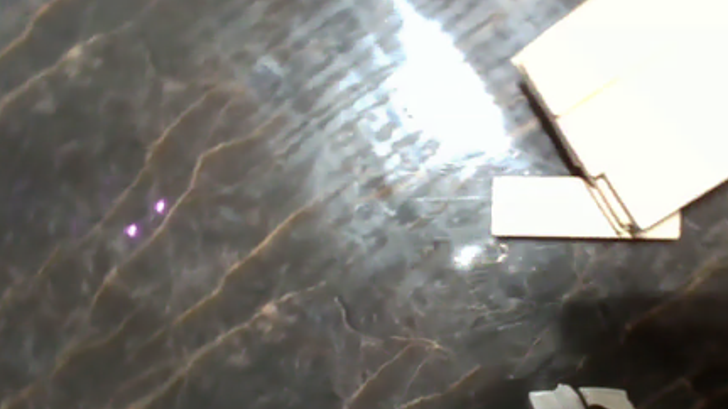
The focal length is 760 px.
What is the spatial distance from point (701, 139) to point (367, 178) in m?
0.149

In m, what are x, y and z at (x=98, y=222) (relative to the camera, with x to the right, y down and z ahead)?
(-0.123, 0.009, 0.374)

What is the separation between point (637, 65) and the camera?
259 millimetres

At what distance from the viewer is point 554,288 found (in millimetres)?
335

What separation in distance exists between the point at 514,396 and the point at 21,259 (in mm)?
240

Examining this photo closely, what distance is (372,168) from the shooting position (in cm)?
34.9

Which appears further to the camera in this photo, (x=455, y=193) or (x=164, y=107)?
(x=164, y=107)

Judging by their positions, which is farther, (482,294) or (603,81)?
(482,294)

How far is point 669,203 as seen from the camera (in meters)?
0.257

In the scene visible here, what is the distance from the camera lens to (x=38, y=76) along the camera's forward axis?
0.376 metres

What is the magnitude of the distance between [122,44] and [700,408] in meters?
0.309

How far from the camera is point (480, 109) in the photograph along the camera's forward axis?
340mm

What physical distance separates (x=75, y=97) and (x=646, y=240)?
0.269 meters

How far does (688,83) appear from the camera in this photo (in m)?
0.256

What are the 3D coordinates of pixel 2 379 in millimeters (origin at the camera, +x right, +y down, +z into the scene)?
(-172, 84, 384)

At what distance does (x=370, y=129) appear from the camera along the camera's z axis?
0.349 meters

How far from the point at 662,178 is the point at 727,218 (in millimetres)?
85

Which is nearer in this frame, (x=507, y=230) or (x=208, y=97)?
(x=507, y=230)

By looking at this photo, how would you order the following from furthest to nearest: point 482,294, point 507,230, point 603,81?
point 482,294 > point 507,230 > point 603,81

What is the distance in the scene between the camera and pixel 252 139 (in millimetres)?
359

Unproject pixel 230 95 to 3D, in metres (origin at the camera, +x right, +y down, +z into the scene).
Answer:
(-0.060, -0.049, 0.361)

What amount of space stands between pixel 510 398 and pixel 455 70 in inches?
5.91

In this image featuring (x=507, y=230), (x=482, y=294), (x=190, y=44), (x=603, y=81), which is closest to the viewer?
(x=603, y=81)
